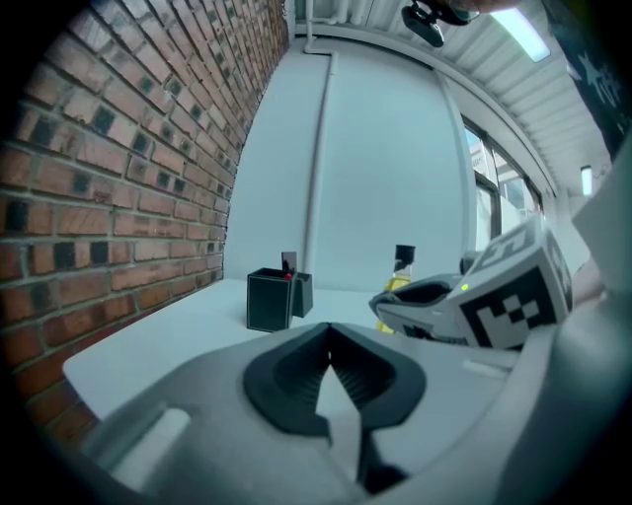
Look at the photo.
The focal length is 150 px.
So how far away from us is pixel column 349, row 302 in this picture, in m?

roughly 0.502 m

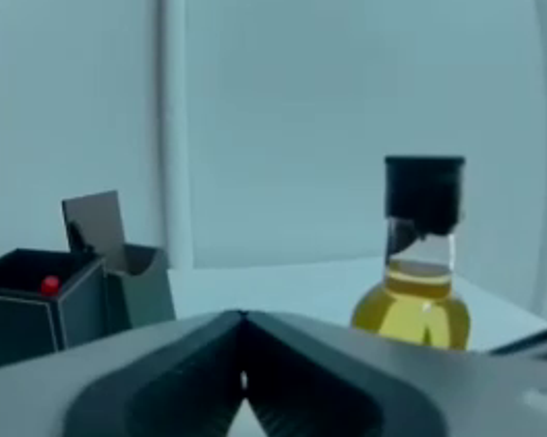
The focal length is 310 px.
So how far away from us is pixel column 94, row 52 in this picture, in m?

roughly 0.428 m

